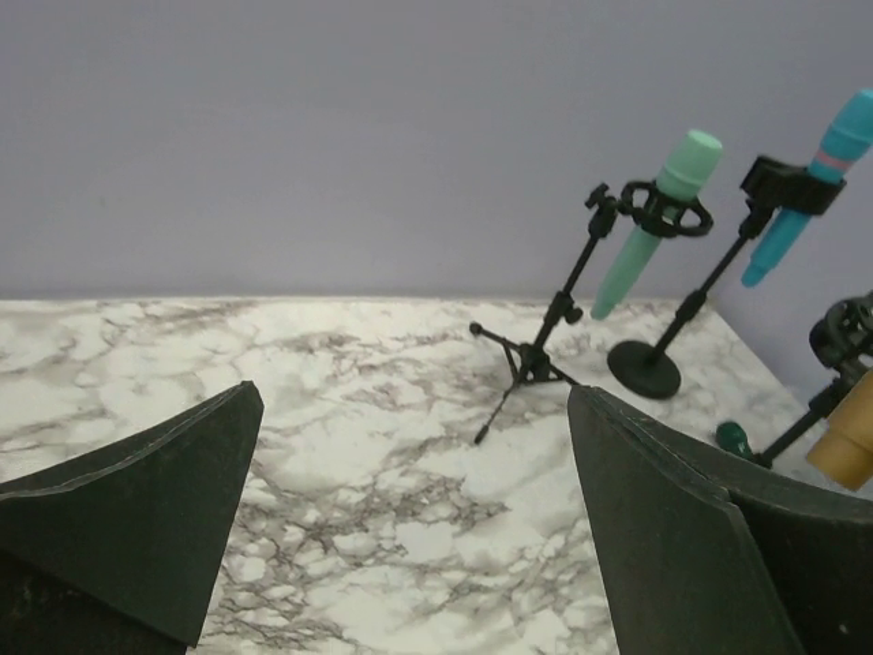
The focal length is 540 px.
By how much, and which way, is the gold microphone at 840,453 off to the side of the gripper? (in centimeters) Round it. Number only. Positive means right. +20
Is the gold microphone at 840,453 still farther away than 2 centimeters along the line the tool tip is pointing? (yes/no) yes
